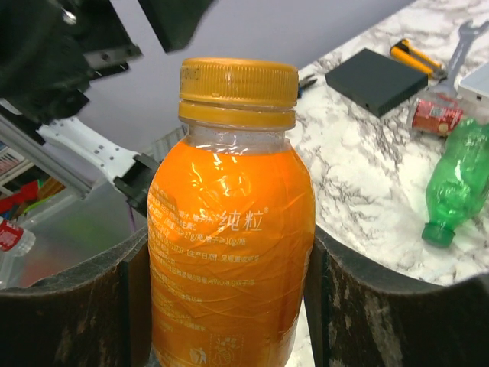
How long is the cap at (238, 92), as best you can tell? Round it. Tell me briefly.
Around 4 cm, longest side.
Looking at the picture, what's the actual width of the cap at (238, 92)? Round it. Tell me briefly.
I'd estimate 2 cm.
How far from the camera would you say the bottle at (231, 221) is? Round it. Tell me briefly.
The depth is 8 cm.
